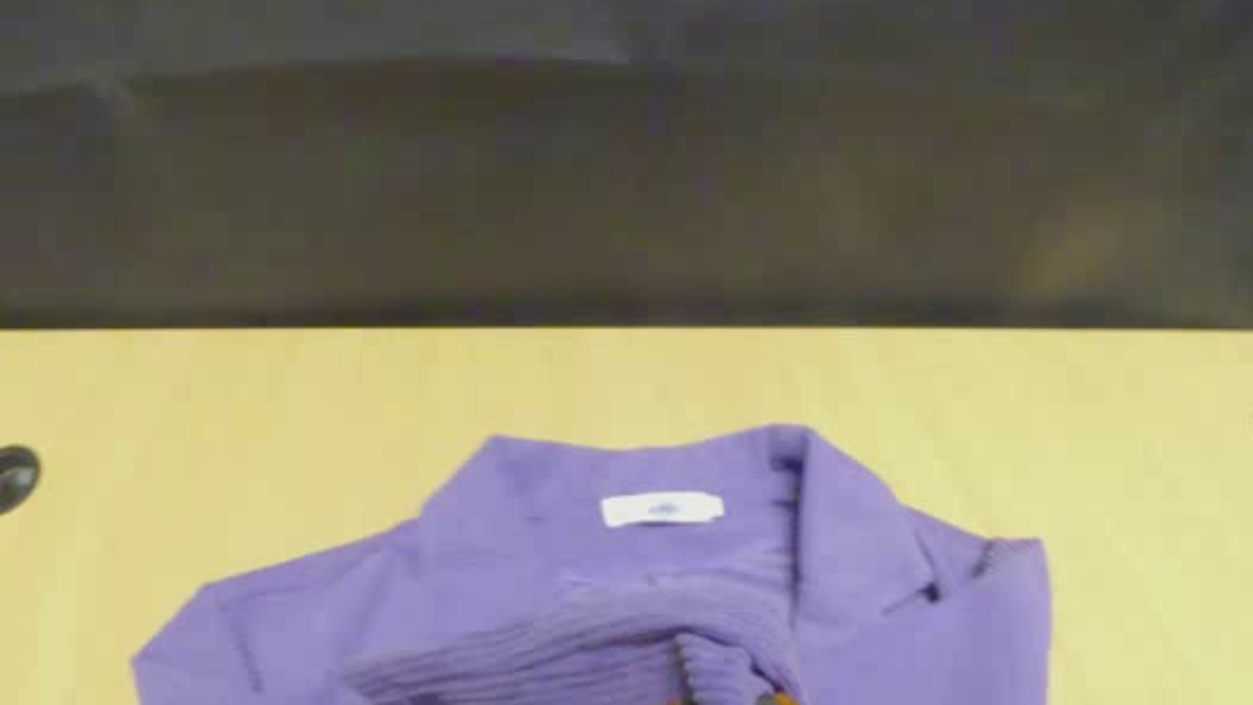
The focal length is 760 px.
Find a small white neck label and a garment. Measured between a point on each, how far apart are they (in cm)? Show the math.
Small white neck label: at (634, 508), depth: about 36.3 cm
Garment: at (825, 603), depth: about 30.8 cm
Difference in the image plane: about 9.4 cm
Depth difference = 36.3 - 30.8 = 5.5 cm
Distance = sqrt(difference in the image plane^2 + depth difference^2) = sqrt(9.4^2 + 5.5^2) = 10.9 cm
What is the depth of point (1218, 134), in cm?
47.1
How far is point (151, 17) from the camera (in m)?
0.32
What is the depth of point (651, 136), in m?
0.43
